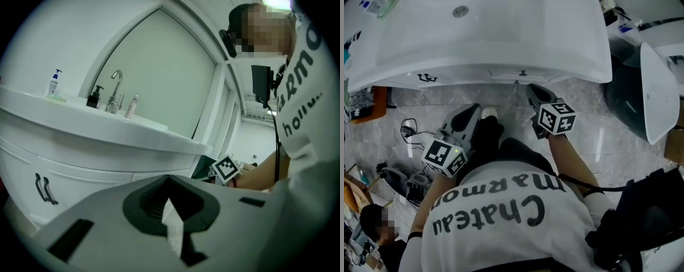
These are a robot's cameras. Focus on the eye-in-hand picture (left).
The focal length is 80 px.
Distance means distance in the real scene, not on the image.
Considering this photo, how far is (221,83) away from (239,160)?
344.7cm

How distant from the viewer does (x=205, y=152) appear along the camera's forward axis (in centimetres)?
35.5

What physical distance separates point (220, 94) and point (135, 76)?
1.50 metres

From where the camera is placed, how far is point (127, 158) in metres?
0.20

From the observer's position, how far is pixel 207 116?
51.22 inches

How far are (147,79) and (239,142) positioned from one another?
426.2 centimetres

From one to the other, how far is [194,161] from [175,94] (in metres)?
0.89

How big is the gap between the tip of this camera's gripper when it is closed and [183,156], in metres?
0.23

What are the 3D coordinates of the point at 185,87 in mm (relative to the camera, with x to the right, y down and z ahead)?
(230, -697, 1027)

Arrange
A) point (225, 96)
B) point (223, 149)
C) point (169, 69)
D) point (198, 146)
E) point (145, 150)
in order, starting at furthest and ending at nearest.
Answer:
point (223, 149) > point (225, 96) > point (169, 69) > point (198, 146) > point (145, 150)

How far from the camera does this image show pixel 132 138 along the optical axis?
0.15 metres

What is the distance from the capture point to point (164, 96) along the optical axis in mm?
897

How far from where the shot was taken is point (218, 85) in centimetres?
122.5

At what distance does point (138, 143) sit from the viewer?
164mm

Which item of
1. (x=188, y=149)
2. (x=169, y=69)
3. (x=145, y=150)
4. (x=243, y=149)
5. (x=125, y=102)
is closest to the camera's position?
(x=145, y=150)

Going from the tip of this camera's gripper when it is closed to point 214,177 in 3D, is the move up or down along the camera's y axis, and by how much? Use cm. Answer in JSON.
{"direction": "down", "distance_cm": 6.3}

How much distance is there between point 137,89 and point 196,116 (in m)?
1.03

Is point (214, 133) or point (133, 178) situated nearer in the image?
point (133, 178)

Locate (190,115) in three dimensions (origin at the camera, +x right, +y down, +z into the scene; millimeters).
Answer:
(345, -334, 1245)

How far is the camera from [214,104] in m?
1.25

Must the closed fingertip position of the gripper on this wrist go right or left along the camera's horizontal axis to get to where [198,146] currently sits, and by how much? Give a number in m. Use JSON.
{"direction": "right", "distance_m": 0.105}

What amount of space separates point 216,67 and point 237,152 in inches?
139.29

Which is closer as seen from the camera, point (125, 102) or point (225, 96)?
point (125, 102)

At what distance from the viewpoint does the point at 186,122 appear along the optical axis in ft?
4.03

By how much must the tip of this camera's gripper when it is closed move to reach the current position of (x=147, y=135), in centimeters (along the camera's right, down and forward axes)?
(-5.5, -5.6, 6.1)

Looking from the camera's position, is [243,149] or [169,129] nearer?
[169,129]

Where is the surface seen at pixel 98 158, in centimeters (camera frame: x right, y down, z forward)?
(-17.1, 5.5, 15.2)
